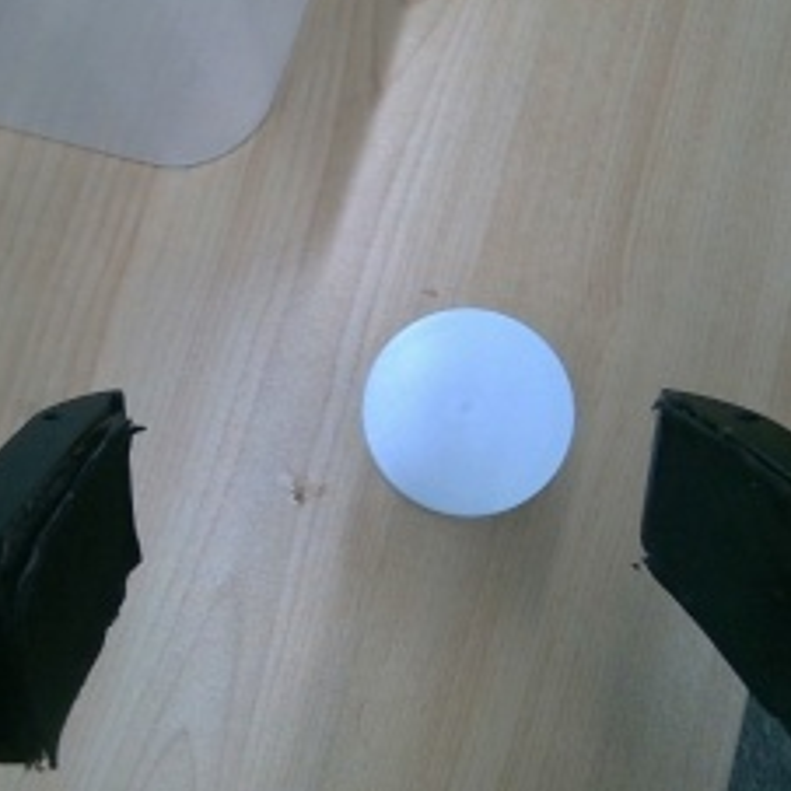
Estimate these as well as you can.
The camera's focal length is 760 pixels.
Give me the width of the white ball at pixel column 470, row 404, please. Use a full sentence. Side to side, the width of the white ball at pixel column 470, row 404 is about 3.9 cm.
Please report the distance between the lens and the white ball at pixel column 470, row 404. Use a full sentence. Along the camera's viewing axis, the white ball at pixel column 470, row 404 is 14.5 cm out.
